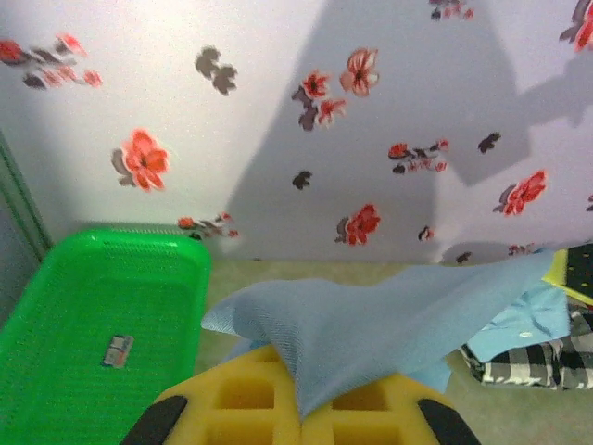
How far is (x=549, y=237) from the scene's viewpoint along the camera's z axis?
0.840 metres

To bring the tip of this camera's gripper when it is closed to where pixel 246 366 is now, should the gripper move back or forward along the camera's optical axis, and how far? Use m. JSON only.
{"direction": "back", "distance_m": 0.021}

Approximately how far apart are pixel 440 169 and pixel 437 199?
7.5cm

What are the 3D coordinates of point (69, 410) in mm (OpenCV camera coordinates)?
(-329, 273, 523)

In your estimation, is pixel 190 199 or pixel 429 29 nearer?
pixel 429 29

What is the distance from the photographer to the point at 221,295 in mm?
706

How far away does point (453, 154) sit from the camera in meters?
0.643

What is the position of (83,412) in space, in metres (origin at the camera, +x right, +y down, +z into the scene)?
(-0.309, 0.276, 0.524)

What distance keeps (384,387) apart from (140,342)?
2.070ft

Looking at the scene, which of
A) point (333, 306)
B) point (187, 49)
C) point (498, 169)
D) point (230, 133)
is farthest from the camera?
point (498, 169)

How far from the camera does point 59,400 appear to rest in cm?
52.9

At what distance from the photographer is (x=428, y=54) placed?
0.514 m

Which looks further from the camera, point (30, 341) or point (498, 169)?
point (498, 169)

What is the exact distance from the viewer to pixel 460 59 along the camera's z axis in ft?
1.719

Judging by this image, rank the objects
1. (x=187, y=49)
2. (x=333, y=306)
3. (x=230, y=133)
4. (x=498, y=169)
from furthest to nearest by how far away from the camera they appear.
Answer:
(x=498, y=169) > (x=230, y=133) > (x=187, y=49) > (x=333, y=306)

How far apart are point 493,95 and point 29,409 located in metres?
0.837

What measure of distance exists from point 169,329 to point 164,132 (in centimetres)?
33.5

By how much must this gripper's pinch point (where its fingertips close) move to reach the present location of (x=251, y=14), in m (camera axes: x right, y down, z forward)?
(-0.058, -0.291, 0.359)

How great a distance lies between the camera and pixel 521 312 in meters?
0.365

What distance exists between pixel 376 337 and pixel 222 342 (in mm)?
602

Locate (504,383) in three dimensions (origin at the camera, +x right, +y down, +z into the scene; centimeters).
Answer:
(35.6, 27.6, 61.7)

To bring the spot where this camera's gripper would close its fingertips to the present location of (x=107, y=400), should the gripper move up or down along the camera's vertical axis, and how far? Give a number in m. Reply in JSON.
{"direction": "down", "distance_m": 0.237}

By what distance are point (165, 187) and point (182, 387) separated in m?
0.600

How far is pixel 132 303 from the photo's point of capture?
0.654m

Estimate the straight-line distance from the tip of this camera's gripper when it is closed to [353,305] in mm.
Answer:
16

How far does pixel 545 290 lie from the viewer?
363mm

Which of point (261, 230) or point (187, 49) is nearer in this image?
point (187, 49)
